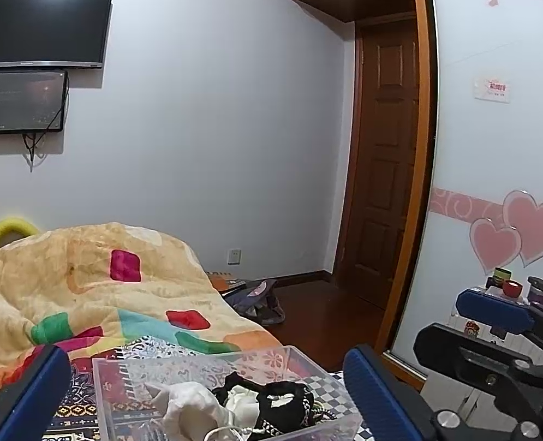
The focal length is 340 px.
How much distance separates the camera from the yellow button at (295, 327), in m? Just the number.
yellow button not visible
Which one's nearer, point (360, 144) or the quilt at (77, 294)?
quilt at (77, 294)
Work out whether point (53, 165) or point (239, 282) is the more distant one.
point (239, 282)
